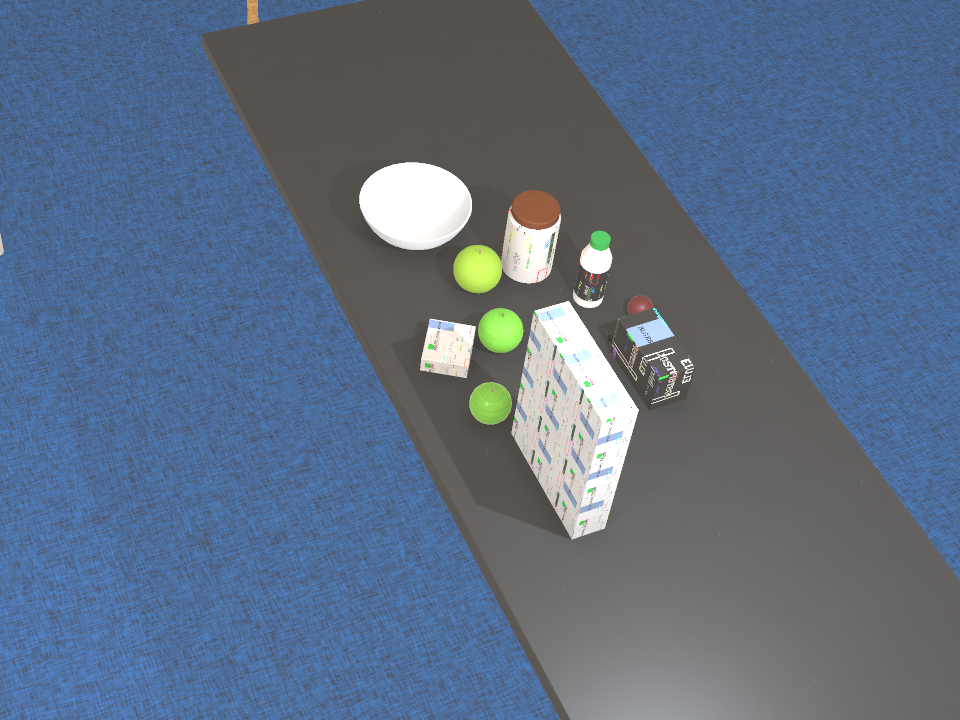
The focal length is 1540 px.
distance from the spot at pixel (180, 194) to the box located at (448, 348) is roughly 1.6 m
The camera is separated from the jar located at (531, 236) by 2.3 m.
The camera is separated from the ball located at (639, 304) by 2.4 m.
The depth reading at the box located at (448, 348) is 2.3 m.
